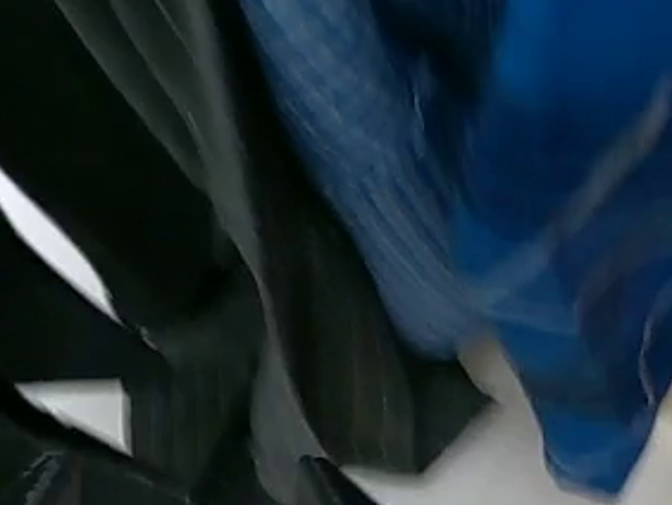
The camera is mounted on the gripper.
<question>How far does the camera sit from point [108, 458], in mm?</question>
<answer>It's 280 mm away.</answer>
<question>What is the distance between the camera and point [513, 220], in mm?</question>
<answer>Its depth is about 181 mm.</answer>
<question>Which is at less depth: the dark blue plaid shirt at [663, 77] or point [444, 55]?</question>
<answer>Going with the dark blue plaid shirt at [663, 77].</answer>
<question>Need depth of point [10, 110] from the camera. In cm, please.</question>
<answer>It's about 29.1 cm away.</answer>
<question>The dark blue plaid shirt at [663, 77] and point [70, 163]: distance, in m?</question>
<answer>I'd say 0.213 m.</answer>
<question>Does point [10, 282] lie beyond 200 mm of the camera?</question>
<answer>yes</answer>
